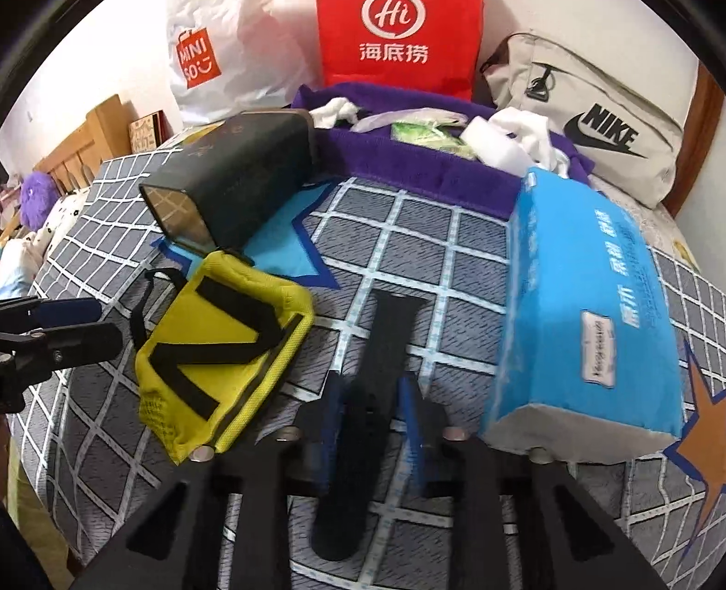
<question>Which sits further from the lens, the spot at (455, 248) or the point located at (587, 311)?</question>
<answer>The spot at (455, 248) sits farther back.</answer>
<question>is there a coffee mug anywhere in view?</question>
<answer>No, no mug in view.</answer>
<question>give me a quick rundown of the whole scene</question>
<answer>Gripper jaws are around a long black object on patterned fabric, with a yellow pouch with black straps to the left and a blue box to the right. Behind those are a dark box and a purple fabric bin full of assorted items. A white Miniso bag, a red Haidilao bag and a cream Nike bag sit at the back.</answer>
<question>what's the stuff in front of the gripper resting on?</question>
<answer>It's resting on a grey fabric with a white grid pattern and some star shapes.</answer>
